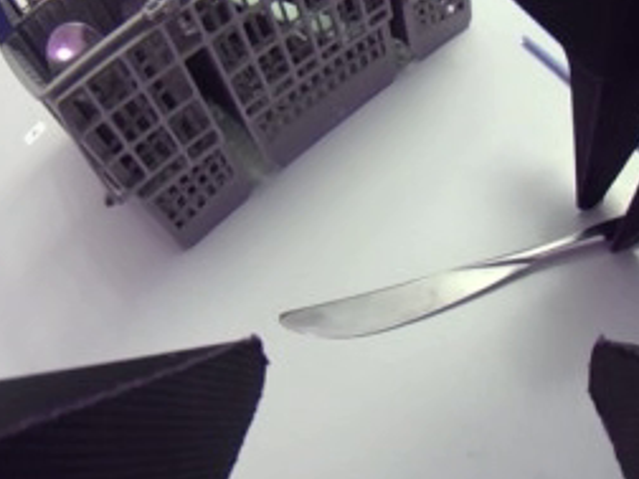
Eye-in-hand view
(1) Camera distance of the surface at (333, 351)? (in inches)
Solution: 9.2 inches or so.
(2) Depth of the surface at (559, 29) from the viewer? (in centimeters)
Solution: It's about 12.5 centimeters away.
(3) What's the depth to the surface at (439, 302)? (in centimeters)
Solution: About 23.1 centimeters.
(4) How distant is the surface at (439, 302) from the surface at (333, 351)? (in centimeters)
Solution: Close to 4.8 centimeters.
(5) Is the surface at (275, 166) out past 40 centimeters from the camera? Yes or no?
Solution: no
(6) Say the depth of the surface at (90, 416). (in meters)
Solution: Depth: 0.061 meters.
